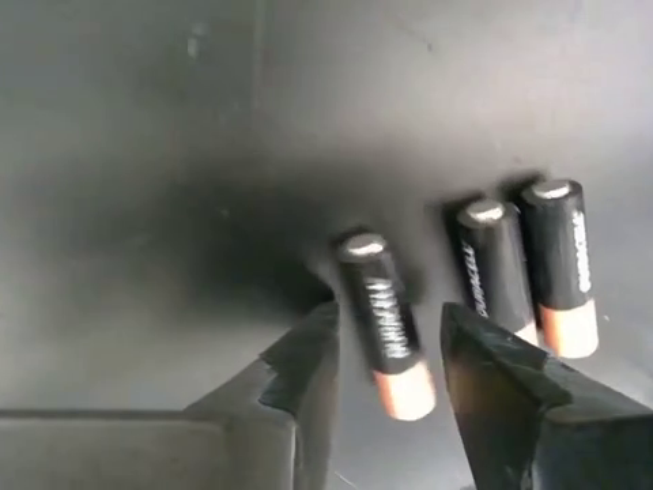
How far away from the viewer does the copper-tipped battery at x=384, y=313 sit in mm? 105
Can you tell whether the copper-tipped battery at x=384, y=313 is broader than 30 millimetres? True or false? false
